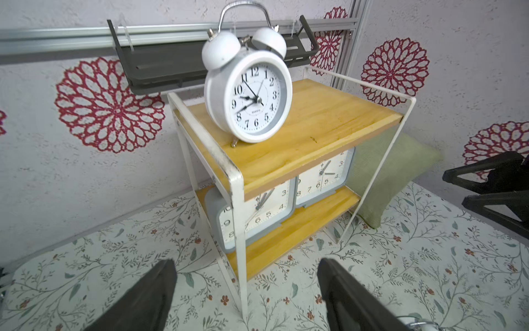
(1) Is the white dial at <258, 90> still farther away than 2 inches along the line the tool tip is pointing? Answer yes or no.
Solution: Yes.
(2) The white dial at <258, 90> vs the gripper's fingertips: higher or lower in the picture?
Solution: Higher.
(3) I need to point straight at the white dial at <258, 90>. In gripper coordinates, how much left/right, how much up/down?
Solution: 0.2 inches right, 2.6 inches up.
